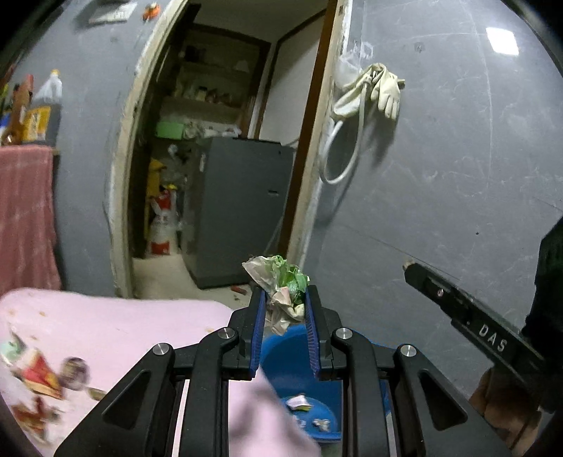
- far object the spot at (209, 197) vs the spot at (289, 293): The spot at (209, 197)
- far object the spot at (392, 209) vs the spot at (196, 265): The spot at (196, 265)
- far object the spot at (219, 309) vs the spot at (140, 275): The spot at (140, 275)
- the spot at (247, 225) ↔ the spot at (209, 197) distance: 10.6 inches
- depth reading for the spot at (247, 225): 46.1 inches
